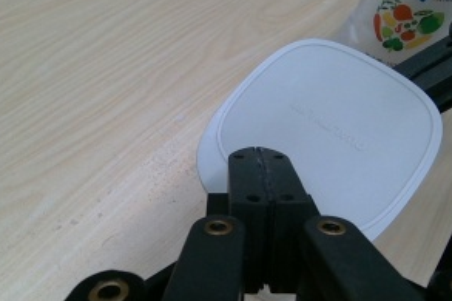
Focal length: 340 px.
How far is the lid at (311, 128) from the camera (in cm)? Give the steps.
Real span ≈ 7.8 cm
Opposite edges: (224, 103), (430, 163)
Apparent span = √((430 − 224)² + (163 − 103)²) = 215 px
Distance = focal length × real span ÷ apparent span = 340 × 7.8 ÷ 215 = 12.3 cm
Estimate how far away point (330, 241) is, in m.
0.07
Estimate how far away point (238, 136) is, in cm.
13.1
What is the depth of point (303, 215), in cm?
8.4
